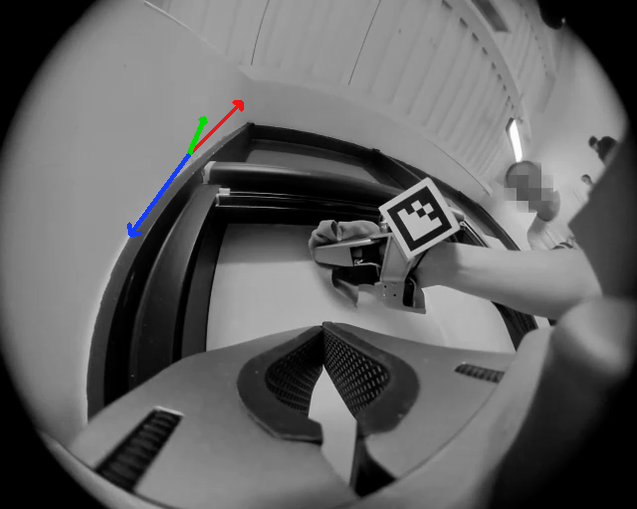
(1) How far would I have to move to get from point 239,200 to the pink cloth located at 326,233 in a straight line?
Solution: The distance is about 14.7cm.
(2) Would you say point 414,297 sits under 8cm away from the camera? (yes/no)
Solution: no
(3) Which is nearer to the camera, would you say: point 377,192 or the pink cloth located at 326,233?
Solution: It looks like the pink cloth located at 326,233 is nearer.
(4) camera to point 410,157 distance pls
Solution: Looks like 121.4cm.
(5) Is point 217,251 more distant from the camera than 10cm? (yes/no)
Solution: yes
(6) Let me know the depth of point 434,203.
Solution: About 12.5cm.
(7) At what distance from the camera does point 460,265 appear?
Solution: I'd estimate 13.7cm.
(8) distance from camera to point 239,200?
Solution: Roughly 21.1cm.
